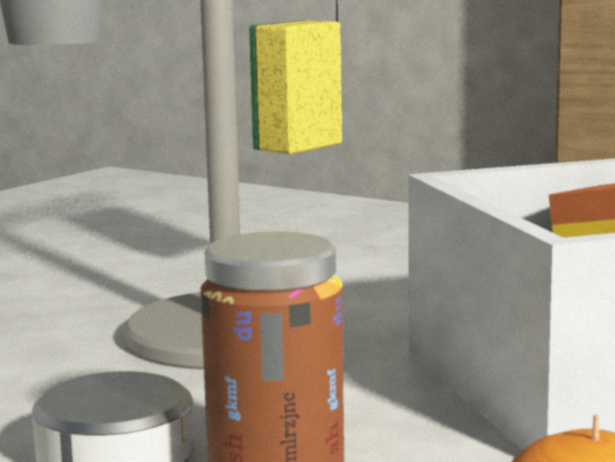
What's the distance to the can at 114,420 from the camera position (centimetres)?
About 61.6 centimeters
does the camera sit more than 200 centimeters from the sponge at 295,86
No
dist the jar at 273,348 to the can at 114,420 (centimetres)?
About 10.3 centimeters
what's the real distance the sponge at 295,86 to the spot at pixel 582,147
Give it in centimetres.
About 164.0 centimeters
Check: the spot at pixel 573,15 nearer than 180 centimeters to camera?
No
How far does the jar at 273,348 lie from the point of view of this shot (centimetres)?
About 56.8 centimeters
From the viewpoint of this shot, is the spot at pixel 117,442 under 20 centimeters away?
No
